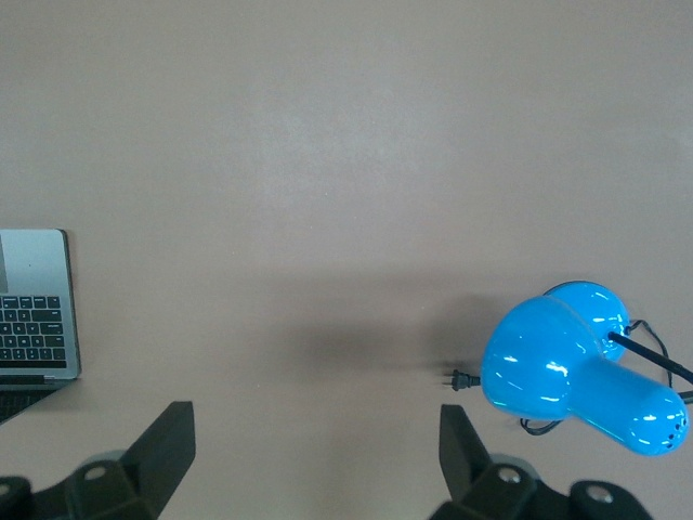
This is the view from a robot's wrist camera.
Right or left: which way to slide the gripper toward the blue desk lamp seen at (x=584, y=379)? right
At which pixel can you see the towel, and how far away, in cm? not in frame
